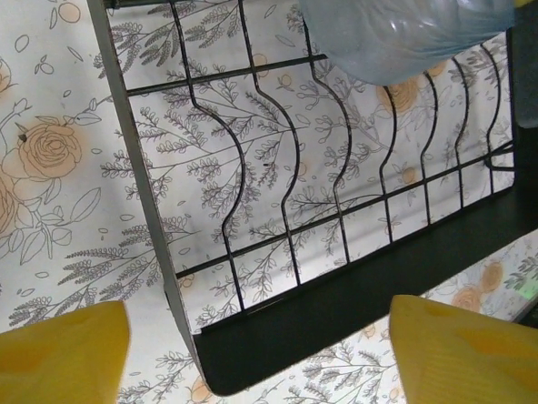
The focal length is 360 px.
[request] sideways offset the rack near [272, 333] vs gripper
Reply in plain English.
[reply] 9 mm to the right, approximately.
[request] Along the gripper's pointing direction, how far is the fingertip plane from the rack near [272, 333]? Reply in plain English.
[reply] 53 mm ahead.
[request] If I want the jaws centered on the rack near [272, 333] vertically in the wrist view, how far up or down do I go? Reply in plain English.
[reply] Shift 67 mm down to line up.
